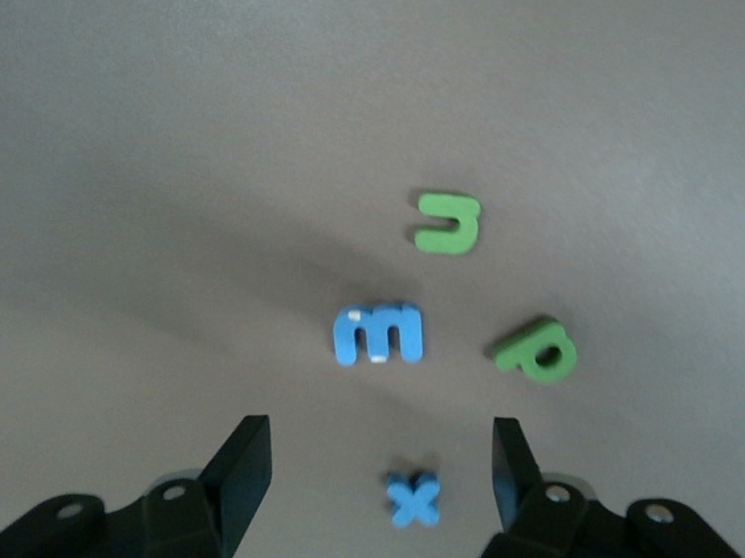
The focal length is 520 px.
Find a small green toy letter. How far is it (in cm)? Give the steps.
Position in the image: (542, 349)
Edges: (520, 331), (552, 382)
Size in the image = √((552 − 520)² + (382 − 331)²) = 60 px
True size ≈ 2.7 cm
Depth = focal length × true size ÷ size in the image = 520 × 2.7 ÷ 60 = 23.4 cm
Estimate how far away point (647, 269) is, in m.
0.217
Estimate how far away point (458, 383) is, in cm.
22.9
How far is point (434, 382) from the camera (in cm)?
22.9
